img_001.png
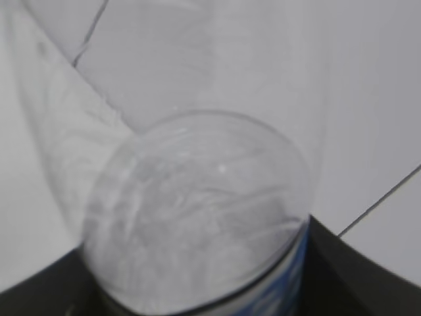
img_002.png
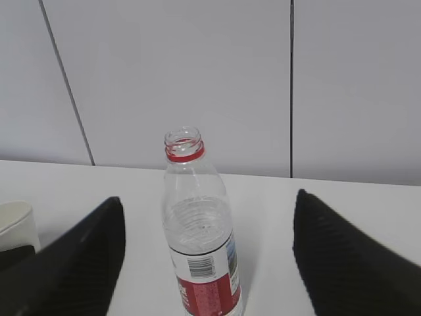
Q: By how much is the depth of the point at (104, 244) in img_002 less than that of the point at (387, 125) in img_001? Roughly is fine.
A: 209 mm.
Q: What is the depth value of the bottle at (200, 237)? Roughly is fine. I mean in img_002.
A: 281 mm.
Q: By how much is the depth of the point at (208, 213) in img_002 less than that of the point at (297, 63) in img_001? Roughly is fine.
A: 52 mm.
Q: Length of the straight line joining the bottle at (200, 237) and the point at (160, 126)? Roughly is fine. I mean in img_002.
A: 351 mm.
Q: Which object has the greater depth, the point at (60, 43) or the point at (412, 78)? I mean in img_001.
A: The point at (60, 43).
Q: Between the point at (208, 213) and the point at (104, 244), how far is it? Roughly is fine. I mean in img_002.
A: 190 mm.
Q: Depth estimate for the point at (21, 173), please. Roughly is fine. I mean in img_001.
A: 275 mm.
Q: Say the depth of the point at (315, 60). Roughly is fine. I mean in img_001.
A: 327 mm.
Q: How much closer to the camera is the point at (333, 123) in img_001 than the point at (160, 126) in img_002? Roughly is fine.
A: 274 mm.
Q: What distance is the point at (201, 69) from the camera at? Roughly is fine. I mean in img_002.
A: 519 mm.
